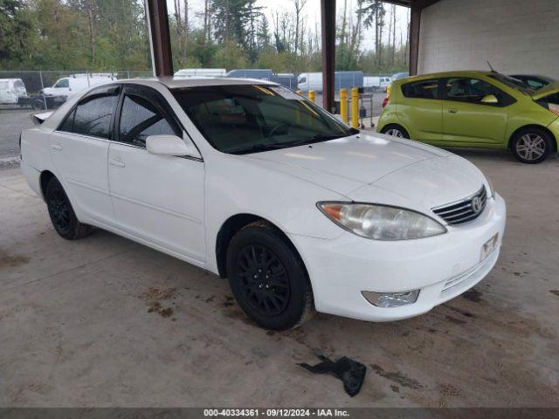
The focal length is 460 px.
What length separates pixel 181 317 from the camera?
2904mm

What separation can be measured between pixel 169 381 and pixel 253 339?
0.54 metres

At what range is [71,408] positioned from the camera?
2127mm

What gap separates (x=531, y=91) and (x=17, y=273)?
7.66 m

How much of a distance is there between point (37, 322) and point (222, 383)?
1.40 m

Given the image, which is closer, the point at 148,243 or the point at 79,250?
the point at 148,243

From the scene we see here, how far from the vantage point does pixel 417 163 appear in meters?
2.83

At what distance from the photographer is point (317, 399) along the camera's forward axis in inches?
84.0

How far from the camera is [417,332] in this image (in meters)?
2.66

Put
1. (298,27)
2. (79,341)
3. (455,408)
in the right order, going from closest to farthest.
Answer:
1. (455,408)
2. (79,341)
3. (298,27)

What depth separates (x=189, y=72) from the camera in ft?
51.7

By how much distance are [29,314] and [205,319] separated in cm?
118

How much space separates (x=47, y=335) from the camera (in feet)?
8.97

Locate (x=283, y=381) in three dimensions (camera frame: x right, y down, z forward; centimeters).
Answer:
(2, 85, 227)

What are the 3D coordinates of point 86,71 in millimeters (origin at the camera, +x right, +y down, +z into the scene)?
(-6172, -4436, 14742)

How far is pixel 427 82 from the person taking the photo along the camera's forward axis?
26.1 ft

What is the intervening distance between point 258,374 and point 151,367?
0.57 meters

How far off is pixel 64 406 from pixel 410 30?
17409mm

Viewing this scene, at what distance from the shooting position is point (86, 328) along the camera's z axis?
9.19ft

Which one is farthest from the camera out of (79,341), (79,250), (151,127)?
(79,250)

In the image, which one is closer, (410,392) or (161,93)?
(410,392)

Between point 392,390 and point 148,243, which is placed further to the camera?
point 148,243

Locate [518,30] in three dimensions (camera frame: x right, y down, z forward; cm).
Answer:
(753, -566, 1451)
